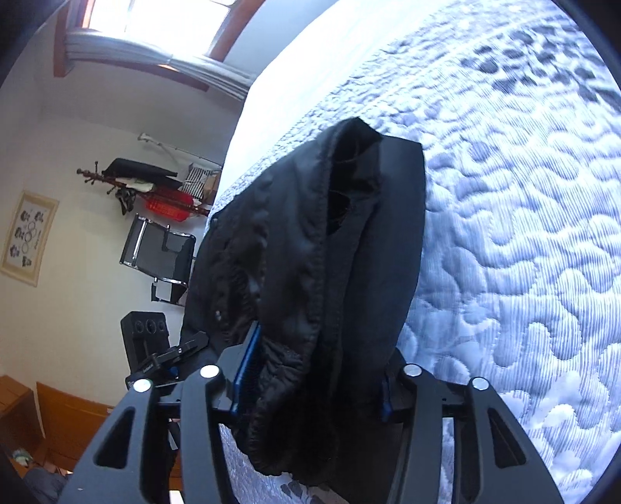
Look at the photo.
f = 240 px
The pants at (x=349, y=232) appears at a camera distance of 94mm.
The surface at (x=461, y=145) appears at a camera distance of 136mm.
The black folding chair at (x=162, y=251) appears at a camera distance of 1951mm.
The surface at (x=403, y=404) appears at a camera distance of 66mm.
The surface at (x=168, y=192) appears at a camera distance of 2053mm.
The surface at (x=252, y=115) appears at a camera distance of 897mm.
